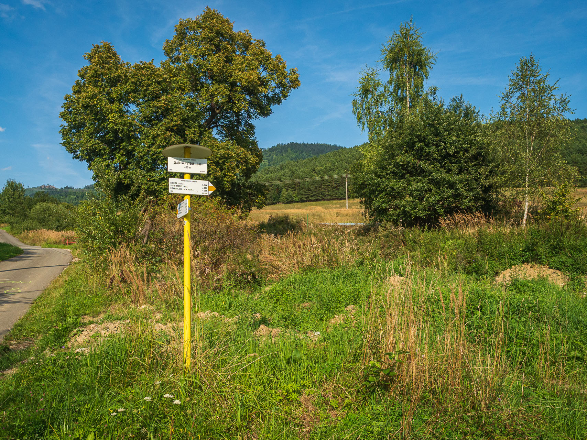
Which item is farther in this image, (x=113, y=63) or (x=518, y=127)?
(x=113, y=63)

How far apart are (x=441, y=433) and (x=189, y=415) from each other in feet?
7.18

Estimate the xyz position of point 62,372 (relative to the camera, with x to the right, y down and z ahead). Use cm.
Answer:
(-251, 165, 369)

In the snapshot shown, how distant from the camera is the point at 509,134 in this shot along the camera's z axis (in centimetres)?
1584

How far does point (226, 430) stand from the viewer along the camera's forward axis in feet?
9.74

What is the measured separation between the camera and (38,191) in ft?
195

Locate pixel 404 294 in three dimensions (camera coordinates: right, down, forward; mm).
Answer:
(1520, 1025, 4738)

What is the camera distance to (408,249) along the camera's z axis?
1284cm

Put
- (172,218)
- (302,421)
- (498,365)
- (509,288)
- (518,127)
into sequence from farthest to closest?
1. (518,127)
2. (172,218)
3. (509,288)
4. (498,365)
5. (302,421)

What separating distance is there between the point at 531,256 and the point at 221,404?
10.4m

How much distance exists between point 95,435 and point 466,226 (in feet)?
48.9

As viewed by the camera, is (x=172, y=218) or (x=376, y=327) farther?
(x=172, y=218)

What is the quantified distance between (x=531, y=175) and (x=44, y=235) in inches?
1620

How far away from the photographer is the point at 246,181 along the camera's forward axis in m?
22.2

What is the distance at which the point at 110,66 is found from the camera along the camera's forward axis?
66.6 ft

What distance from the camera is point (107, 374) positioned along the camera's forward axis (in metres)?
3.60

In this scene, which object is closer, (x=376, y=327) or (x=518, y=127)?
(x=376, y=327)

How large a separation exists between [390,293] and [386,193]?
14042 mm

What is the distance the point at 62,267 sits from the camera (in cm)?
1455

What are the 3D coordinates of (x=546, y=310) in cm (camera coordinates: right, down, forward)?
(398, 142, 549)

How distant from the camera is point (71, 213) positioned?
394 inches

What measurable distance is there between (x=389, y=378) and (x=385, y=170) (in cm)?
1535

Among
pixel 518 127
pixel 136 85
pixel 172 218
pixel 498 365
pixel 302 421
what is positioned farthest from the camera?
pixel 136 85
